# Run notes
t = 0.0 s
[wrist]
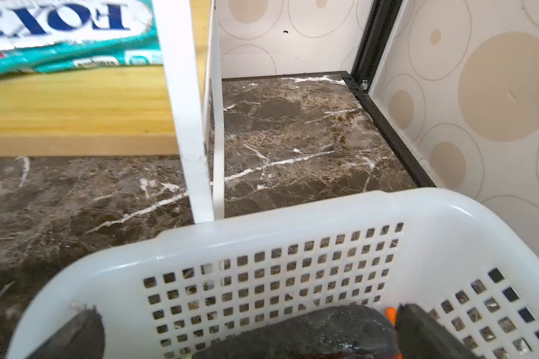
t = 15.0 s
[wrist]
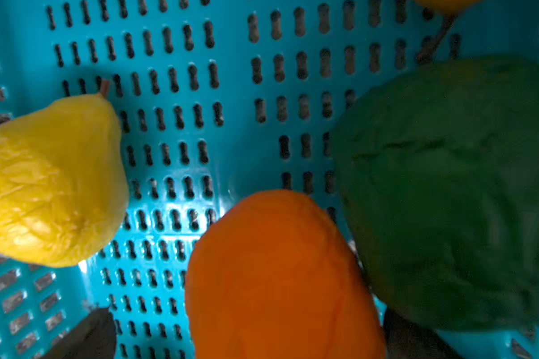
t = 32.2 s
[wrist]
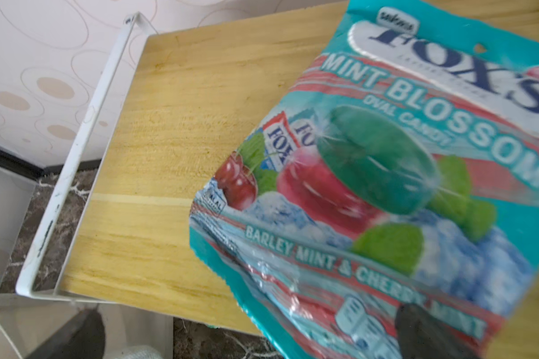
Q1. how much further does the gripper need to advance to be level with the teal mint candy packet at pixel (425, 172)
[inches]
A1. 1.4 in.

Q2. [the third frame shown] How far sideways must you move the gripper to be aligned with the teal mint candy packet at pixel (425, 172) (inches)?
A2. Right 2.6 in.

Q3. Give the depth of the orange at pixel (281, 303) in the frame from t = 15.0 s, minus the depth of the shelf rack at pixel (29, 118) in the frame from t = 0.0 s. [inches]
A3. -2.3 in.

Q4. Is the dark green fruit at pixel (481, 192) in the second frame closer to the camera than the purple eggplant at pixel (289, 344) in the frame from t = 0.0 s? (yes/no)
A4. Yes.

